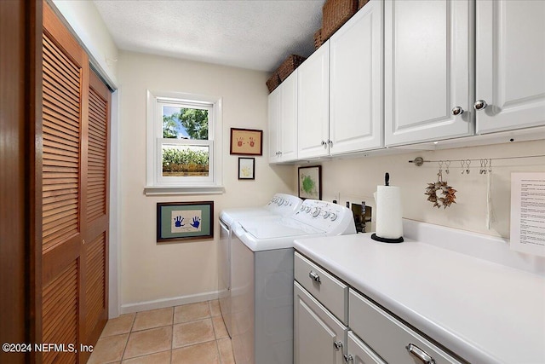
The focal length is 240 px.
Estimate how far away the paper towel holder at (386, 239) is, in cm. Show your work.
Endpoints: (370, 236), (403, 241)
Actual size ~ 17.8 cm
Size in the image = sqrt((403 - 370)**2 + (241 - 236)**2) = 33 px
Depth = focal length * actual size / size in the image = 240 * 17.8 / 33 = 129.5 cm
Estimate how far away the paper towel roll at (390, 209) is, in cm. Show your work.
Endpoints: (391, 185), (389, 239)
Actual size ~ 28.7 cm
Size in the image = sqrt((391 - 389)**2 + (239 - 185)**2) = 54 px
Depth = focal length * actual size / size in the image = 240 * 28.7 / 54 = 127.6 cm
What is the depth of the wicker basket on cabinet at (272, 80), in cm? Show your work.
Endpoints: (275, 71), (269, 93)
Actual size ~ 24.1 cm
Size in the image = sqrt((275 - 269)**2 + (93 - 71)**2) = 23 px
Depth = focal length * actual size / size in the image = 240 * 24.1 / 23 = 251.5 cm
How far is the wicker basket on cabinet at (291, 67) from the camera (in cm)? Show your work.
Endpoints: (279, 80), (303, 57)
Actual size ~ 29.6 cm
Size in the image = sqrt((303 - 279)**2 + (80 - 57)**2) = 33 px
Depth = focal length * actual size / size in the image = 240 * 29.6 / 33 = 215.3 cm
